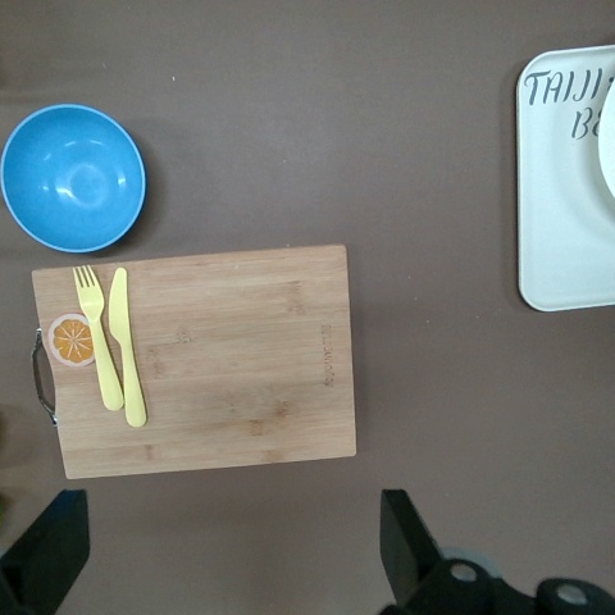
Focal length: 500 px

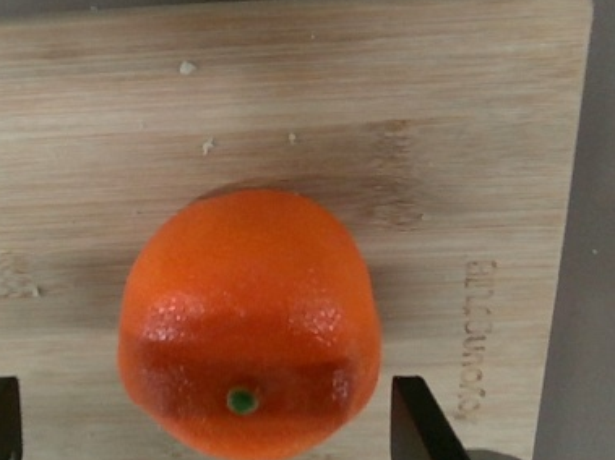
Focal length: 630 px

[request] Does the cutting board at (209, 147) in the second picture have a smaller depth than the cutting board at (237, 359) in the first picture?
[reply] Yes
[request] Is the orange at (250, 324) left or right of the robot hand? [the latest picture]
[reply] Right
